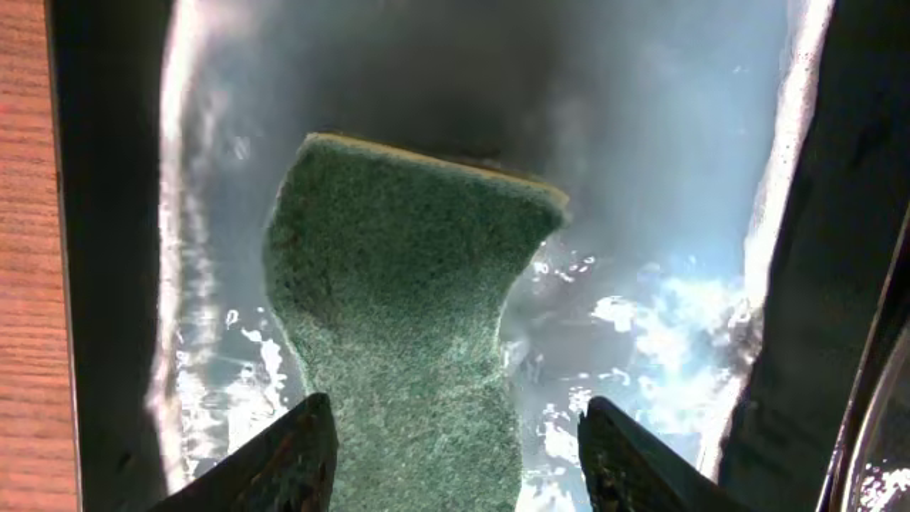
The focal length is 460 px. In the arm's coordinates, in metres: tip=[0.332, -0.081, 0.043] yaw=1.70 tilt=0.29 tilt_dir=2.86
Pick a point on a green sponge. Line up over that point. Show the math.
Green sponge: at (398, 313)
Where the gripper would land: (439, 350)
Error right in the image ≈ -0.012 m
Error up in the image ≈ 0.012 m
Image right, in the arm's axes = (cos(yaw), sin(yaw)) = (cos(1.70), sin(1.70)) = (-0.129, 0.992)
Image up, in the arm's axes = (-sin(yaw), cos(yaw)) = (-0.992, -0.129)
Move = error right × image right + error up × image up = -0.012 × (-0.129, 0.992) + 0.012 × (-0.992, -0.129) = (-0.010, -0.013) m
Goal = tip + move = (0.332, -0.081) + (-0.010, -0.013) = (0.322, -0.094) m
Length of the move = √((-0.010)² + (-0.013)²) = 0.016 m
Lined up to begin with (within 0.02 m)? 0.016 < 0.02, so yes
